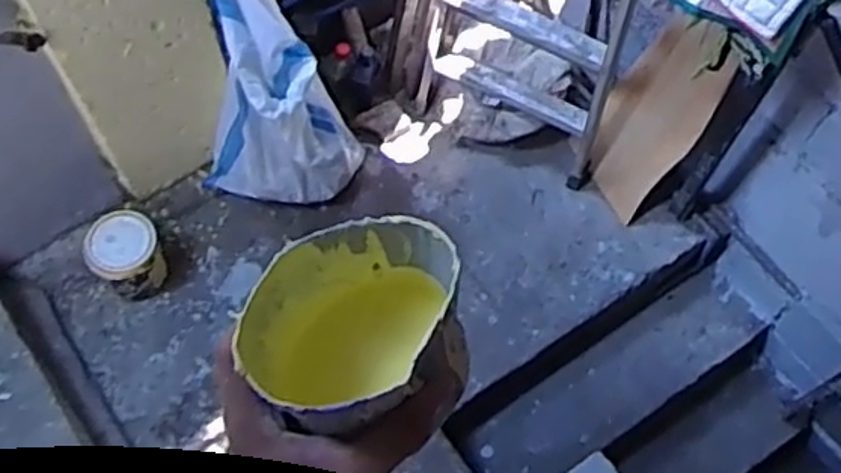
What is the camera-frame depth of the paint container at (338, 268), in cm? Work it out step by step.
Opposite edges: (231, 339), (465, 339)
Real size across the view ≈ 11.2 cm
Size in the image = 465 - 231 = 234 px
Focal length ≈ 870 px
Depth = focal length * real size / size in the image = 870 * 11.2 / 234 = 41.6 cm
